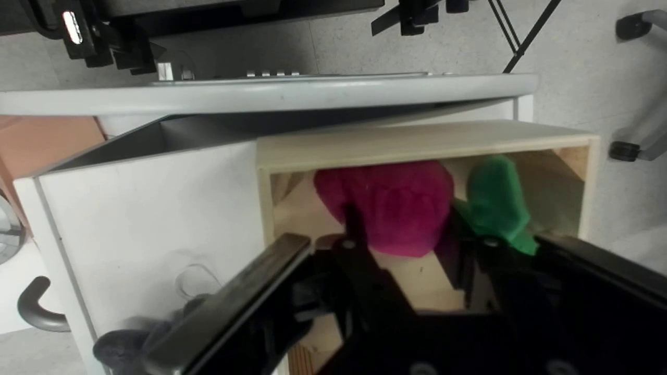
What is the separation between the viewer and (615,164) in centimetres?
114.6

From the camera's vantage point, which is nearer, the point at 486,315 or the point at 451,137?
the point at 486,315

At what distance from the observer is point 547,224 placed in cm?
17.7

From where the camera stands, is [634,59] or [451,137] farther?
[634,59]

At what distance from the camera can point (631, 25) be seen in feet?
3.294

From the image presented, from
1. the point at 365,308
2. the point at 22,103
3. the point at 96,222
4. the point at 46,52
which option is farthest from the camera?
the point at 46,52

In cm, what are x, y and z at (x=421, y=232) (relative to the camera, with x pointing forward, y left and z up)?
(15.4, -3.6, -1.8)

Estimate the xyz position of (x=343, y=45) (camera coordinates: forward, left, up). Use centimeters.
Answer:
(95.4, -2.7, 35.5)

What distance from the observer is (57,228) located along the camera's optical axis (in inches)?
7.30

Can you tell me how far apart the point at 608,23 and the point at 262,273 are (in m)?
1.278

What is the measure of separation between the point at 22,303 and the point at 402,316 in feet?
1.681

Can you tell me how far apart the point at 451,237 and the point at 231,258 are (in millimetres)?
114

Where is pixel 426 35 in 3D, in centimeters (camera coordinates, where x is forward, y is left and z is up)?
(96.5, -23.7, 38.4)

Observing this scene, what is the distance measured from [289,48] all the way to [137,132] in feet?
2.253

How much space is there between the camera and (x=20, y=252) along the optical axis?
0.549 m

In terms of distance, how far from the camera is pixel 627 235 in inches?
48.07

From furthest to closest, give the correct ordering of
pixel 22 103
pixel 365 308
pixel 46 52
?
pixel 46 52
pixel 22 103
pixel 365 308

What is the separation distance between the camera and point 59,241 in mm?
186

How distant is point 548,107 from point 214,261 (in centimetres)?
111.6

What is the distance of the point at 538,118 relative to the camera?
3.499ft

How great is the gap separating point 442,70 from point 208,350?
102.2cm

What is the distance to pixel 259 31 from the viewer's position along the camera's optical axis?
0.927 m

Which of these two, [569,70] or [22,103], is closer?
[22,103]
